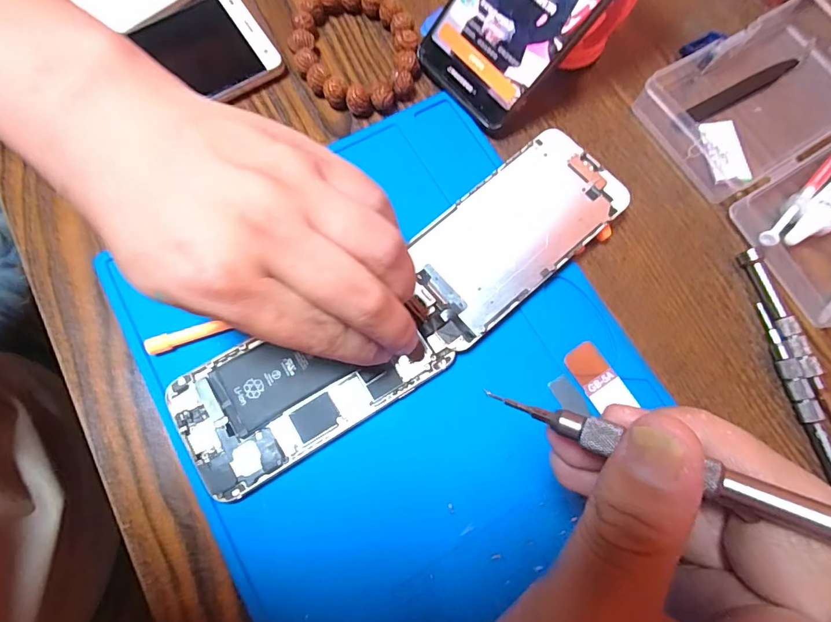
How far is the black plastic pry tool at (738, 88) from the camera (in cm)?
28.5
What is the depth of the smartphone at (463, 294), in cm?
23.5
